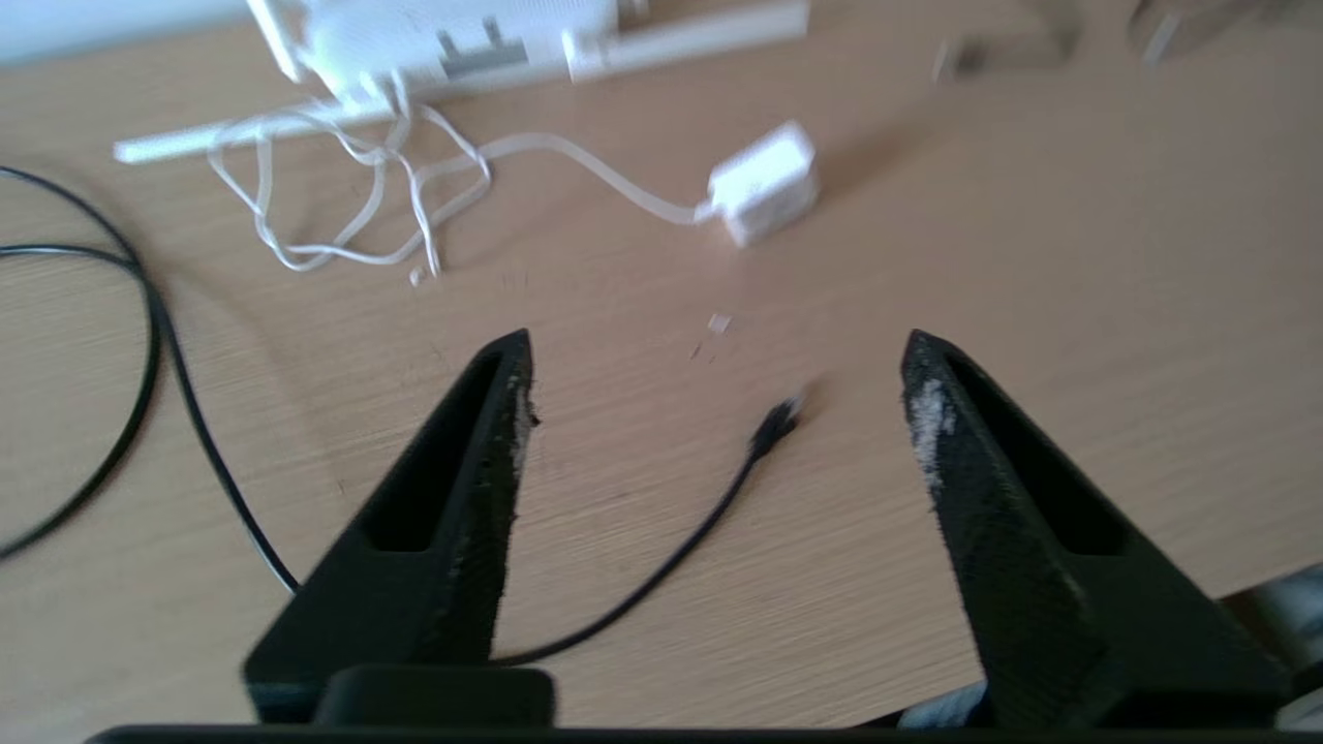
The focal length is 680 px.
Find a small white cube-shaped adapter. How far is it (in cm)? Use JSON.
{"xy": [765, 182], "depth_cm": 38.4}
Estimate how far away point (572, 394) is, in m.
0.390
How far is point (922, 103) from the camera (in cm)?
46.4
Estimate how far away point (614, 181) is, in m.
0.441
